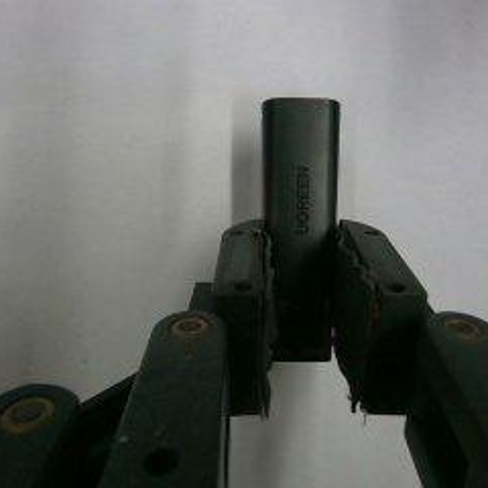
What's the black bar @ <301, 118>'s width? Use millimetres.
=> Around 14 mm across.
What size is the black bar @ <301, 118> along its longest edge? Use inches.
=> My estimate is 2.1 in.
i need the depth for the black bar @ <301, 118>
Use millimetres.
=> Its depth is about 86 mm.
